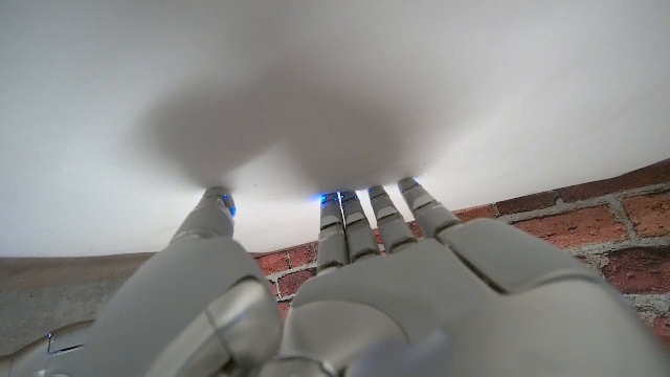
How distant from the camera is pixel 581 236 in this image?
0.368 m

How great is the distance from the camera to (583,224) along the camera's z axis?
37.2cm

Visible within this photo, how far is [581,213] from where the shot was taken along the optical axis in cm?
37.9

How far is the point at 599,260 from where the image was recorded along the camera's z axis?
34.9cm

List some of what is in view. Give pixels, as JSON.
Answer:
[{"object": "memory foam", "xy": [335, 94]}]

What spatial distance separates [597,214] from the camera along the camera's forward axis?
0.368m

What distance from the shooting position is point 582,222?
37.4 cm

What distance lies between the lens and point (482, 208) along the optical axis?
18.31 inches
